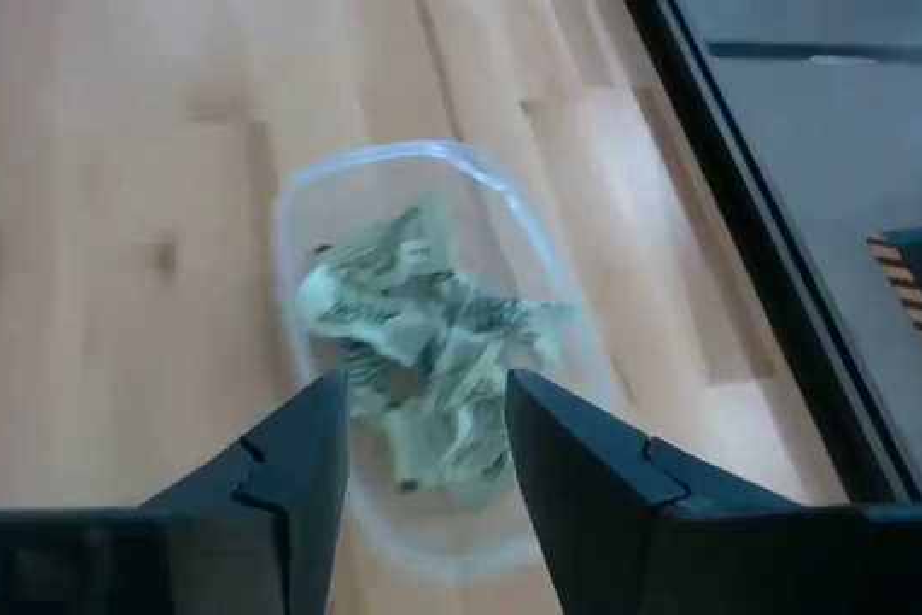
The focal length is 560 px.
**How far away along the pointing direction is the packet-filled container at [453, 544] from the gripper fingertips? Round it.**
The packet-filled container at [453, 544] is 6 centimeters ahead.

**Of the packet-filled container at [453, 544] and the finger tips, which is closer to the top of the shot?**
The finger tips are closer to the top edge than the packet-filled container at [453, 544].

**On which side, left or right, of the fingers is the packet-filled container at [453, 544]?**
Right, I think.

